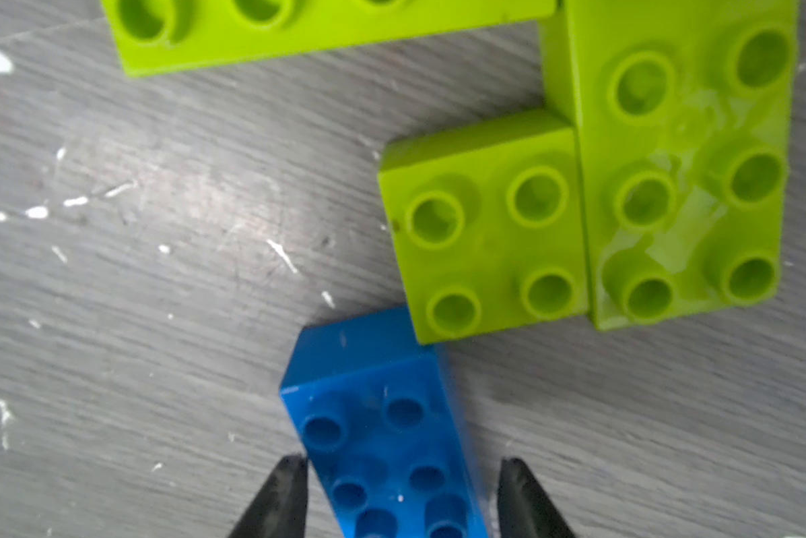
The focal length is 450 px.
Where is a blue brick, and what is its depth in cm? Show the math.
Position in the image: (370, 398)
Endpoints: (319, 481), (467, 444)
Span in pixels = sqrt((467 - 319)^2 + (481 - 444)^2) = 153 px
Actual span ≈ 3.1 cm
Depth = focal length * actual span / span in pixels = 450 * 3.1 / 153 = 9.1 cm
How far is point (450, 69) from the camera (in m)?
0.08
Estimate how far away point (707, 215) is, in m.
0.07
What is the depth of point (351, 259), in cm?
9.7
